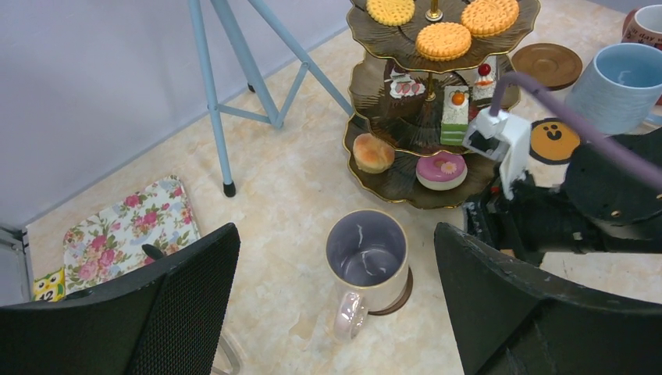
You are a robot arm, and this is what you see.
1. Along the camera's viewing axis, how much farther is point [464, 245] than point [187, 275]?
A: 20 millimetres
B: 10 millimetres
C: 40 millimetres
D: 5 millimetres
A
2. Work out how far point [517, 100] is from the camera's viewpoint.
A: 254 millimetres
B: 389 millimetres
B
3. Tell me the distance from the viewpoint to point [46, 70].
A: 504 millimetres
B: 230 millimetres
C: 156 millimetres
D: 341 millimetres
A
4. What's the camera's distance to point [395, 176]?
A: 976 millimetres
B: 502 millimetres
B
